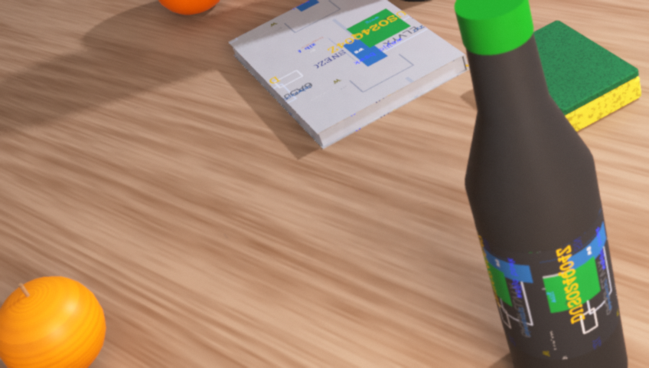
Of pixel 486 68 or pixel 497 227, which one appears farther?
pixel 497 227

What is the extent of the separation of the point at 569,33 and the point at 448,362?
29.5 cm

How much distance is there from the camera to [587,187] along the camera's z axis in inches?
17.93

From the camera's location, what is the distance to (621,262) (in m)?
0.602

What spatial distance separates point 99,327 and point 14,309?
2.10 inches

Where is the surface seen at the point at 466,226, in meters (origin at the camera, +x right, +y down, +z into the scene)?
(0.092, 0.028, 0.664)

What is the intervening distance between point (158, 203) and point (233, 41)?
0.200 metres

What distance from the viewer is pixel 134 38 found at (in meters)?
1.014

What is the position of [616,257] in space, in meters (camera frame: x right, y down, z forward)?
(0.173, 0.043, 0.606)

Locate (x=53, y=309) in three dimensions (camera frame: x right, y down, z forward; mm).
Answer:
(-166, 77, 629)

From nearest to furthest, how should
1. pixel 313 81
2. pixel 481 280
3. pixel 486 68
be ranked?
pixel 486 68
pixel 481 280
pixel 313 81

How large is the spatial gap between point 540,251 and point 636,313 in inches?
5.35

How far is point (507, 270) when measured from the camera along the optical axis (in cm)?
48.1

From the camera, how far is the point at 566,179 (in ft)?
1.472

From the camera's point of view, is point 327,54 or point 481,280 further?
point 327,54

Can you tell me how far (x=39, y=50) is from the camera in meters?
1.057

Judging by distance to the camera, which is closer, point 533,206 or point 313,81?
point 533,206

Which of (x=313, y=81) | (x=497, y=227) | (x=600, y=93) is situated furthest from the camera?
(x=313, y=81)

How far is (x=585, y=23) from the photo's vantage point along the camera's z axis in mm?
803

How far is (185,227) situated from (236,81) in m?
0.186

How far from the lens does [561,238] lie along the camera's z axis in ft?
1.511

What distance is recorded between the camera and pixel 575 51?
0.735m

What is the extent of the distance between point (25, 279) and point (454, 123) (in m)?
0.338
